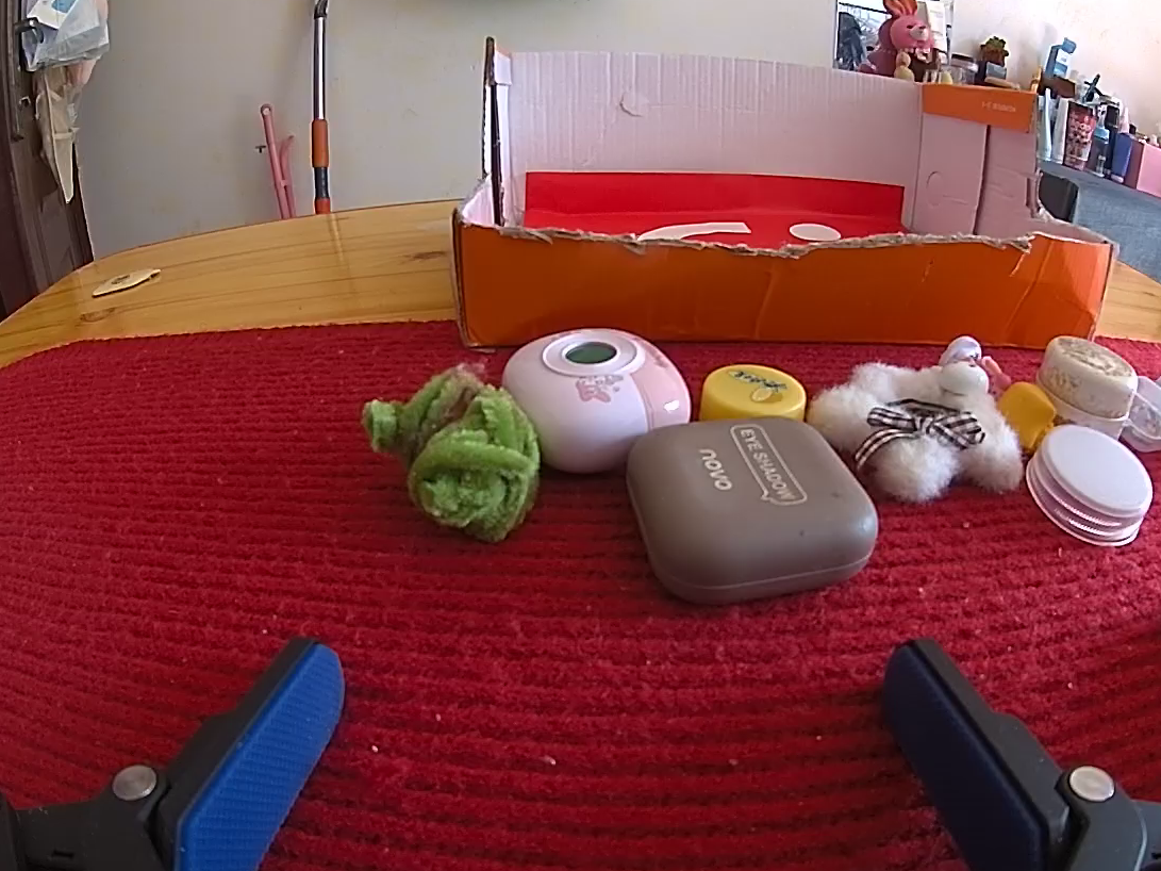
Between the torn orange cardboard box and the green toy, the more distant from the lens is the torn orange cardboard box.
From the image, the width of the green toy is estimated at three centimetres.
